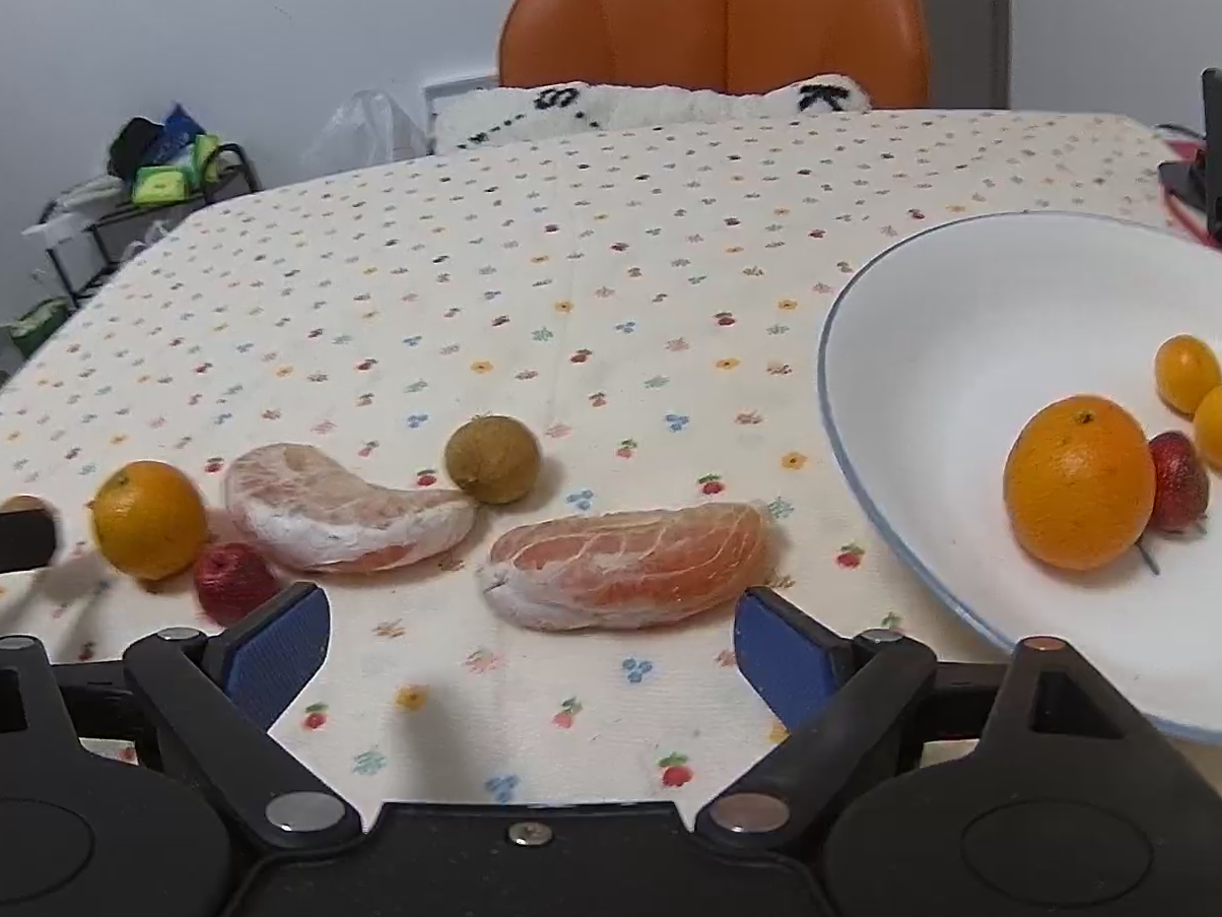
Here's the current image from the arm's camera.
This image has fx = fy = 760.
Query: Looking at this photo, which side of the small orange fruit at (1079, 472) holds the small red fruit at (233, 578), left or right?
Result: left
Query: For a grab at the centre of this view, which way should the robot correct to get the white plate at (977, 322), right or left?
Result: right
Query: Filling the blank in 'the small orange fruit at (1079, 472) is to the ___ of the small red fruit at (233, 578)', which word makes it true, left or right?
Result: right
Query: Suppose a sound pulse were emitted from the camera. Which would it hit sooner, the small orange fruit at (1079, 472) or the small brown-green fruit at (493, 459)?
Result: the small orange fruit
Query: Consider two claims. First: the small orange fruit at (1079, 472) is farther from the lens than the small brown-green fruit at (493, 459). Second: the small brown-green fruit at (493, 459) is farther from the lens than the small orange fruit at (1079, 472). Which one is correct, the second claim or the first claim?
Result: the second claim
